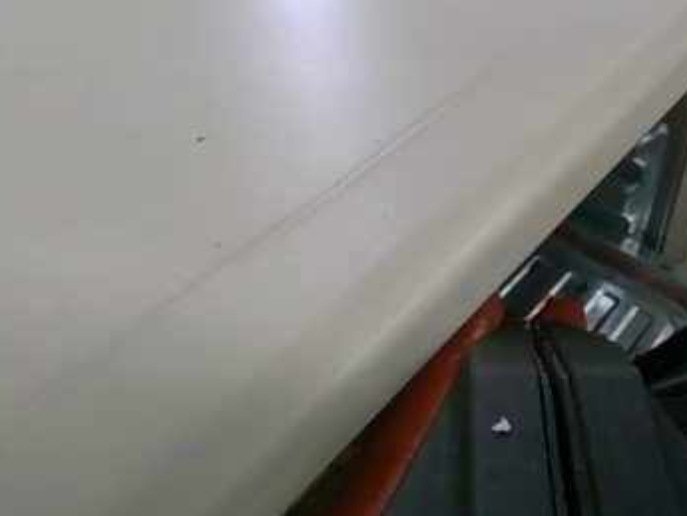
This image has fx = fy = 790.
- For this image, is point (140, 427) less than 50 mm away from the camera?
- No
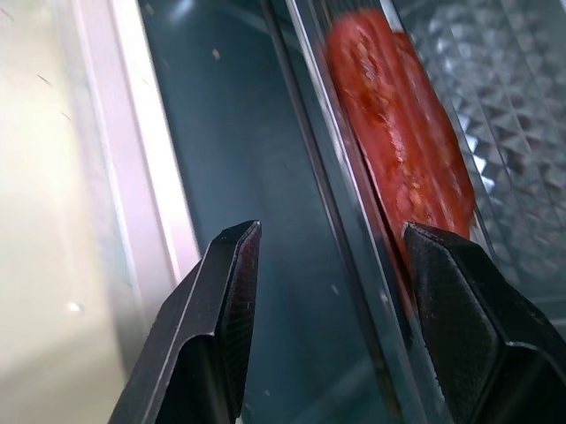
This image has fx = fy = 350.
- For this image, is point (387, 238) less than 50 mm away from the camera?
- No
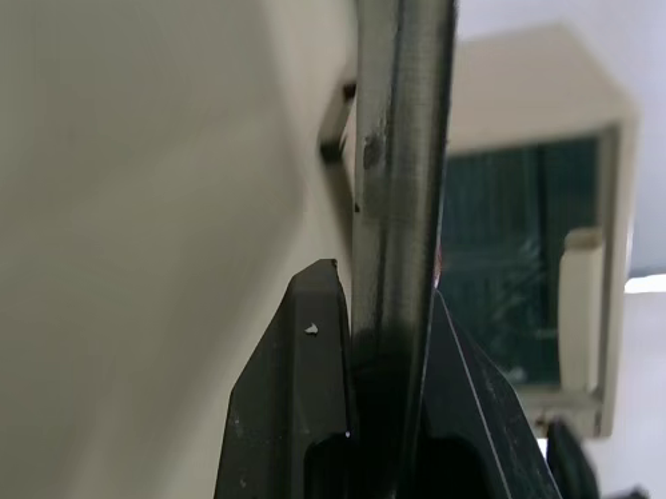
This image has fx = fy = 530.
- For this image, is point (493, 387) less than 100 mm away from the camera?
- Yes
